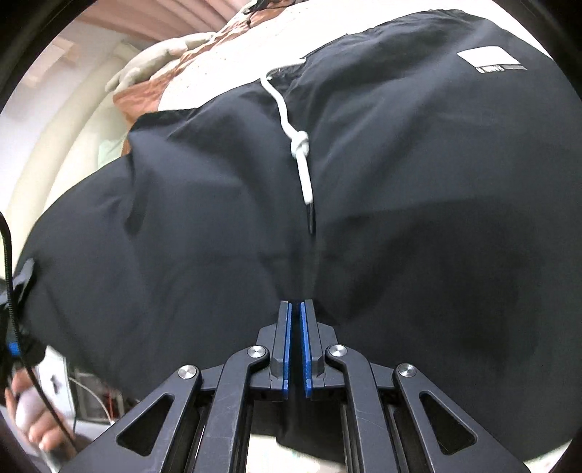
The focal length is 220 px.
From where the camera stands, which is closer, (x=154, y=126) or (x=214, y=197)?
(x=214, y=197)

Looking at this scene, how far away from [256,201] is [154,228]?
94mm

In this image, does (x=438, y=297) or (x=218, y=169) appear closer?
(x=438, y=297)

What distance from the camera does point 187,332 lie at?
5.31 inches

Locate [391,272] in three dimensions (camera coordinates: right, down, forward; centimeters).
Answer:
(4.7, 1.1, 10.1)

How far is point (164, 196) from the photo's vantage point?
0.160 m

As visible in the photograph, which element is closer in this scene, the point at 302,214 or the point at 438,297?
the point at 438,297

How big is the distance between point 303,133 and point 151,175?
139 mm

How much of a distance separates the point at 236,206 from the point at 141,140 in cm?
17.1

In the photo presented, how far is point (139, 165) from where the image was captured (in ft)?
0.568

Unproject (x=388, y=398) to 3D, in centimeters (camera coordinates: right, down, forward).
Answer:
(3.3, 5.2, 6.1)

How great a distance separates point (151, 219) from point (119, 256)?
51mm

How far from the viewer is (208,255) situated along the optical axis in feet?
0.473

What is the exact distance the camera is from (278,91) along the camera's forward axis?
165 millimetres

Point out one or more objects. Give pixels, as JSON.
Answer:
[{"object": "pale pillow", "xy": [156, 62]}]

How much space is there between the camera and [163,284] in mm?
149

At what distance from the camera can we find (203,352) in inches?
4.98

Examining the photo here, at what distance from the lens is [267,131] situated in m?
0.153
